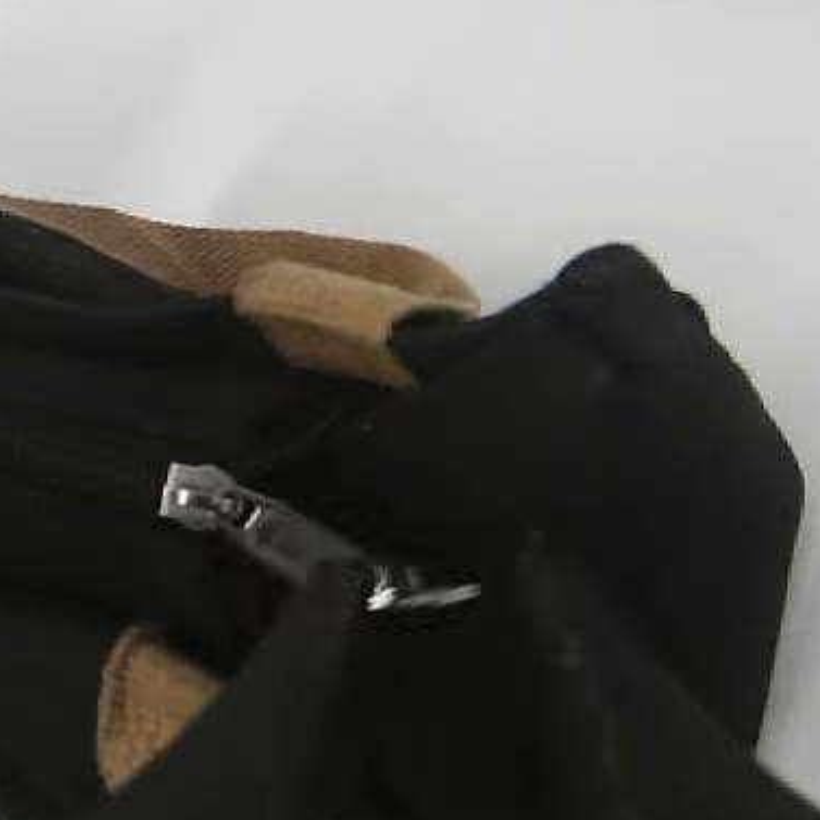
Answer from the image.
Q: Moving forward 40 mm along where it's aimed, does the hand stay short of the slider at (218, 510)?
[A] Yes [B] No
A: B
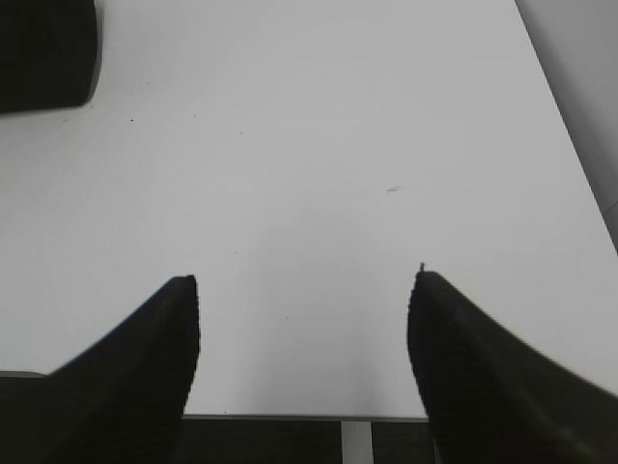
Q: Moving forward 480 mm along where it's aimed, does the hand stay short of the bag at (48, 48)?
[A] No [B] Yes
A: A
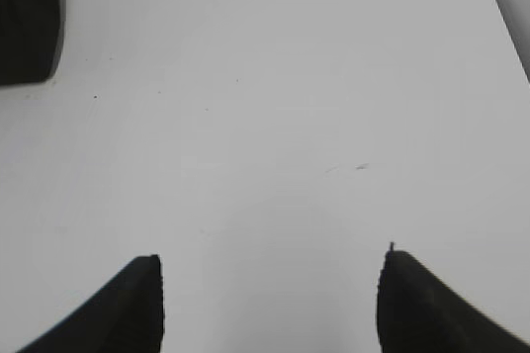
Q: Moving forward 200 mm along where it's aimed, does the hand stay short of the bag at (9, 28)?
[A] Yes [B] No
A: A
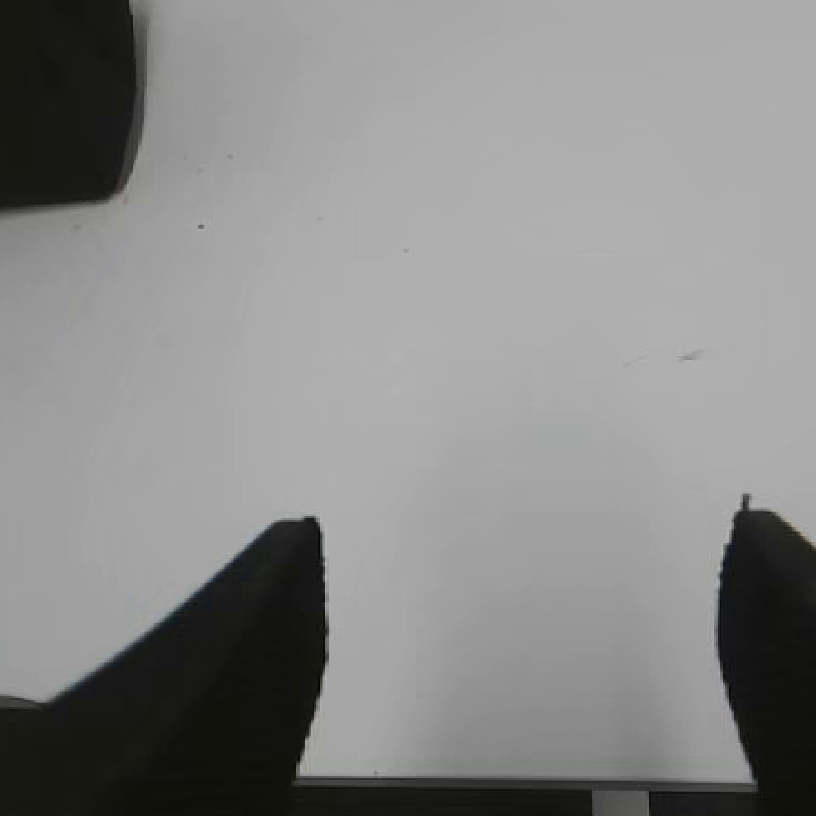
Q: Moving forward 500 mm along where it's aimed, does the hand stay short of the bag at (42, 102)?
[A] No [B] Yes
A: A
